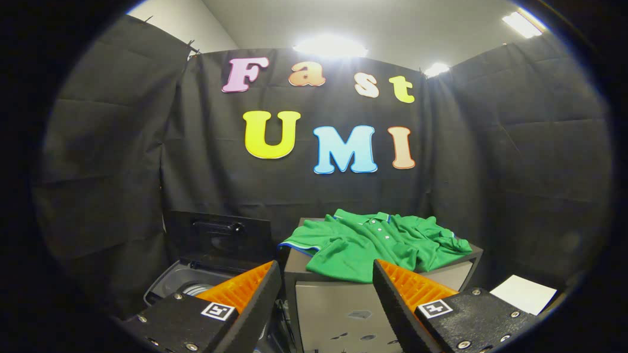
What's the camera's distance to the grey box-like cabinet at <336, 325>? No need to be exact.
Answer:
From where the picture was taken, the grey box-like cabinet at <336, 325> is about 0.27 m away.
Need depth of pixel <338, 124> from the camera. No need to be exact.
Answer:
The camera sees pixel <338, 124> at a depth of 1.10 m.
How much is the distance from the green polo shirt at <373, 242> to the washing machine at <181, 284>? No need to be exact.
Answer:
Going straight from the green polo shirt at <373, 242> to the washing machine at <181, 284> covers 0.61 m.
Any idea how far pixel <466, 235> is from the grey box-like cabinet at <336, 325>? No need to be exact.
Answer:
The actual distance between pixel <466, 235> and the grey box-like cabinet at <336, 325> is close to 0.97 m.
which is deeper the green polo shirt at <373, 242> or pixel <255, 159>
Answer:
When the green polo shirt at <373, 242> and pixel <255, 159> are compared by camera distance, the farther is pixel <255, 159>.
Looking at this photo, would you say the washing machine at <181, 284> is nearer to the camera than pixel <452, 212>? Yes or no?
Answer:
Yes.
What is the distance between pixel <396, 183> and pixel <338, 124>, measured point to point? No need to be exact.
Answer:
distance from pixel <396, 183> to pixel <338, 124> is roughly 0.54 m
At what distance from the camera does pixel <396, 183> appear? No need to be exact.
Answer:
Seen from the camera, pixel <396, 183> lies at a depth of 1.09 m.
